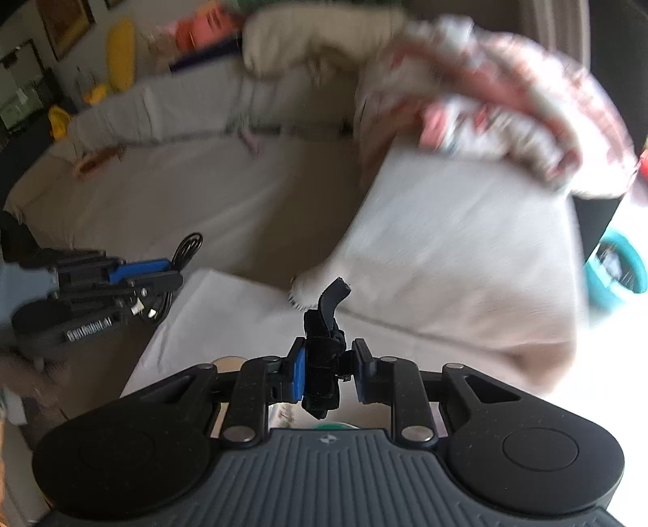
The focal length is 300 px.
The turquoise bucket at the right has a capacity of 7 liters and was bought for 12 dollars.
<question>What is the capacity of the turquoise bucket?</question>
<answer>7 liters</answer>
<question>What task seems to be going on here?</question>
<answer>The gripper seems to be handling or arranging the pale fabric on the couch.</answer>
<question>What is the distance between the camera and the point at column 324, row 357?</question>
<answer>roughly 12.6 centimetres</answer>
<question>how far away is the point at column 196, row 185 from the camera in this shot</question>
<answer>roughly 74.9 centimetres</answer>
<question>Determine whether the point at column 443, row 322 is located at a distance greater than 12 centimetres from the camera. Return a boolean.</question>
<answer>true</answer>
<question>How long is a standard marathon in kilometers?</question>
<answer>About 42.2 kilometers</answer>
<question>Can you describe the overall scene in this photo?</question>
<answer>A black gripper in the foreground faces a couch covered in pale fabric, with a bunched pink and white patterned cloth on top. A second dark device with a coiled black cord is at the left. Yellow objects and an orange-red item sit along the back, and a turquoise bucket stands on the right.</answer>
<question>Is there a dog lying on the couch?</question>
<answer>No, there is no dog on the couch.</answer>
